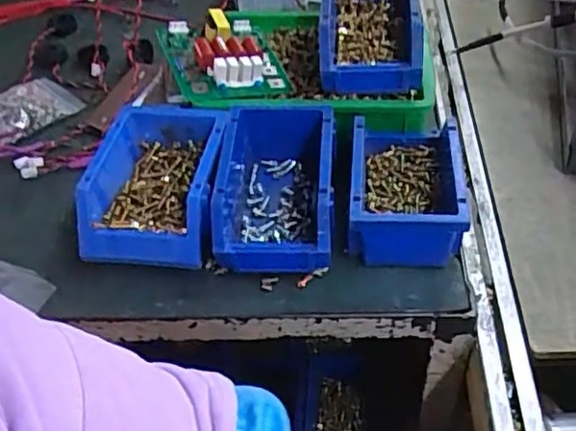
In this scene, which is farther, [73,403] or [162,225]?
[162,225]

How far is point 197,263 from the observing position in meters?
0.56

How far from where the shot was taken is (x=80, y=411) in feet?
0.85

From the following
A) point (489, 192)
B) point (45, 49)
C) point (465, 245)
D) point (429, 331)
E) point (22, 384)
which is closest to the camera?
point (22, 384)

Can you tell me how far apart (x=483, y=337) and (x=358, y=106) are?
260 mm

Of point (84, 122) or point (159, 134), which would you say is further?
point (84, 122)

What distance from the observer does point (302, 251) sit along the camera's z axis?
53.8 centimetres

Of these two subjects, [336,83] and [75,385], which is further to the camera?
[336,83]

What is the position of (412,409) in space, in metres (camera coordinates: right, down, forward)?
(0.187, 0.292, 0.898)

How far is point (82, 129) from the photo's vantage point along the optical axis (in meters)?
0.71

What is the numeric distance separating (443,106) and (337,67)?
215 millimetres

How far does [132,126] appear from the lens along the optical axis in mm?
625

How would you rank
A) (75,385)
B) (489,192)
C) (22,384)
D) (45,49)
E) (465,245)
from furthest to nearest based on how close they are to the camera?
(45,49) > (489,192) > (465,245) > (75,385) > (22,384)

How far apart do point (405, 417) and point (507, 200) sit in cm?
42.1

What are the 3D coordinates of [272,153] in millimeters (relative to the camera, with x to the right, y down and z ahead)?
(-14, -65, 646)

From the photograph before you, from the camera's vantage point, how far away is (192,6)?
98.3 cm

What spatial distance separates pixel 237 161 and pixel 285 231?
104mm

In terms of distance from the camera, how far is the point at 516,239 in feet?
1.94

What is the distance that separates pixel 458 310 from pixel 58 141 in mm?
463

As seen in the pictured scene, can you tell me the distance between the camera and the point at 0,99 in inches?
28.60

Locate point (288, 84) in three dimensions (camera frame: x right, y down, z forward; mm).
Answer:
(3, -141, 671)

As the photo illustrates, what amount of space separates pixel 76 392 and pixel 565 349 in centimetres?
40.9

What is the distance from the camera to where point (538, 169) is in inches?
26.11
